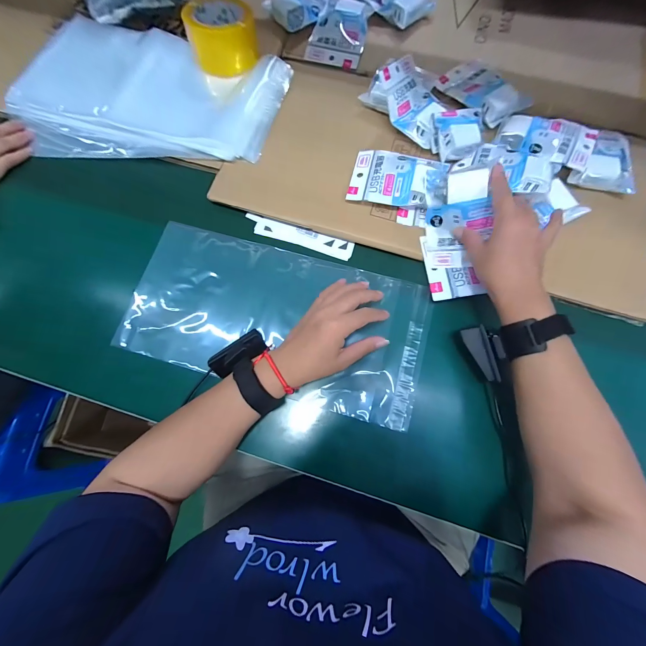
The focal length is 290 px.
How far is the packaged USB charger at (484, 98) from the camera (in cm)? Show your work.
Edge pixels: (435, 84), (531, 103)
True span ≈ 16.1 cm
Span in pixels = √((531 − 435)² + (103 − 84)²) = 98 px
Distance from the camera = focal length × true span ÷ span in pixels = 290 × 16.1 ÷ 98 = 47.6 cm
